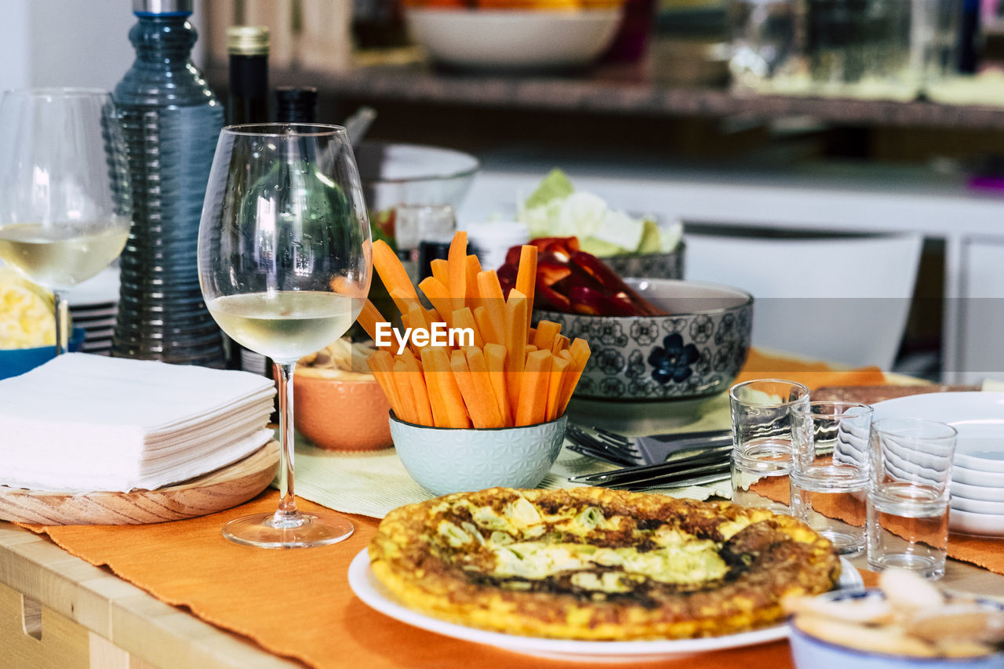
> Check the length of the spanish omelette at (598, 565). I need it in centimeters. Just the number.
24.6
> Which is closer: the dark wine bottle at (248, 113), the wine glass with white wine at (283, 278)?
wine glass with white wine
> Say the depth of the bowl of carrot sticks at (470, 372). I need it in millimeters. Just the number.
1095
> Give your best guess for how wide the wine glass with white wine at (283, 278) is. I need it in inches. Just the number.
3.9
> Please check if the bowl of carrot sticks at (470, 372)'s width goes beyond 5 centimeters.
Yes.
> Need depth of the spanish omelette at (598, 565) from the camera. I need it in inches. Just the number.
38.4
